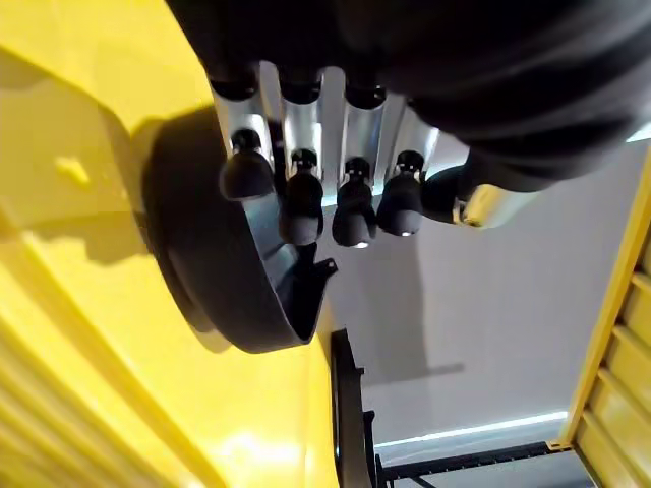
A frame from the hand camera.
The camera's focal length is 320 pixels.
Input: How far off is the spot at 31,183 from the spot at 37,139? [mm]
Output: Looks like 20 mm.
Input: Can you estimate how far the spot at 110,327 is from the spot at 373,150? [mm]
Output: Somewhere around 130 mm.
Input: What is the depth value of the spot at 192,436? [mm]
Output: Maybe 170 mm.
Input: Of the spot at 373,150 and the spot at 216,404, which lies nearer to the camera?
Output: That's the spot at 373,150.
